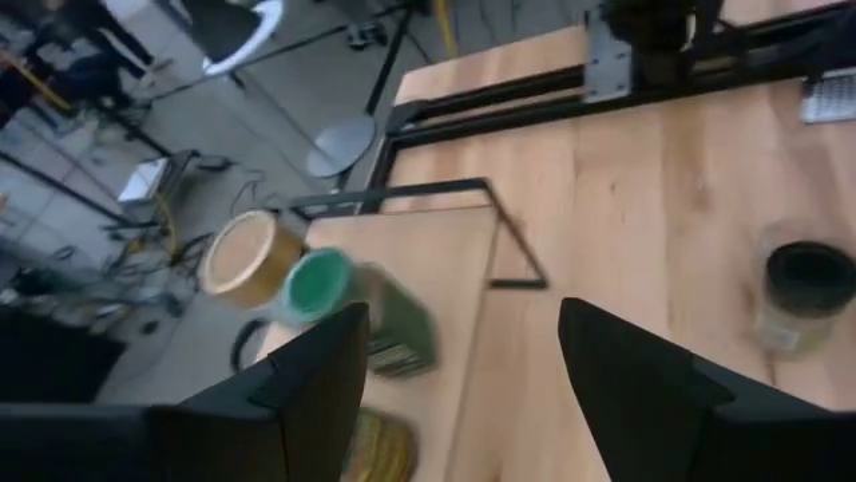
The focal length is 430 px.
(1) How far does the hand need to go straight ahead to be even with the green-lidded jar at (318, 284)?
[1] 0.108 m [2] 0.269 m [3] 0.170 m
Solution: [1]
(2) What lateral correction lines the TCP up with the green-lidded jar at (318, 284)?
[1] left: 0.069 m [2] right: 0.069 m
Solution: [1]
